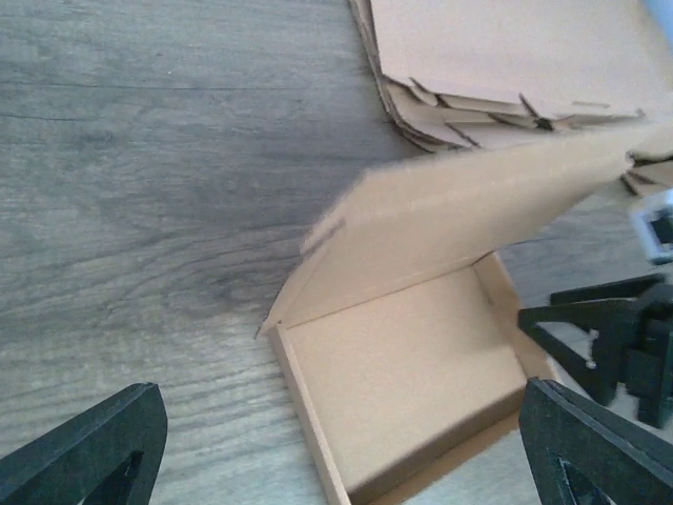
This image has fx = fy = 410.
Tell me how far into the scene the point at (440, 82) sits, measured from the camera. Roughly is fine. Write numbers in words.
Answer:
four hundred twelve millimetres
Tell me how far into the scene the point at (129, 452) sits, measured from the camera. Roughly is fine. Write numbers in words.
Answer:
eighty-one millimetres
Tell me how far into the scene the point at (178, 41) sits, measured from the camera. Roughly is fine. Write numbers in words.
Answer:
three hundred sixty-four millimetres
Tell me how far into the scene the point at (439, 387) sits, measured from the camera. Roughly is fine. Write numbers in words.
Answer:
three hundred twenty-four millimetres
